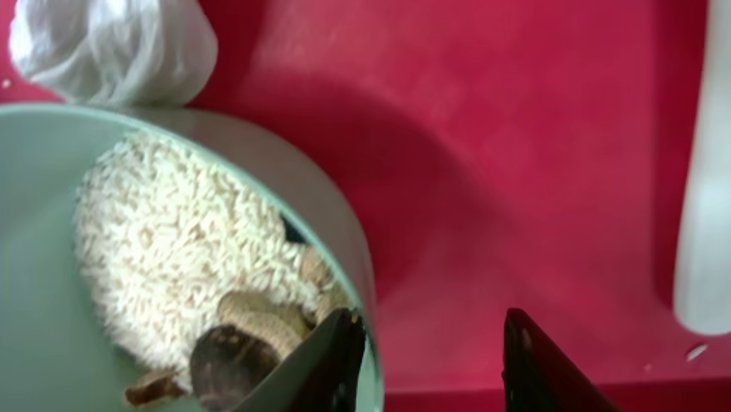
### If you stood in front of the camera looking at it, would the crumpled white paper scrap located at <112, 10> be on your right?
yes

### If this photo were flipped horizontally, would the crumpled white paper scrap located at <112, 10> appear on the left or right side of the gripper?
right

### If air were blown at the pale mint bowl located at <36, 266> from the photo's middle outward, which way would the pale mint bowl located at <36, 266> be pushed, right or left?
left

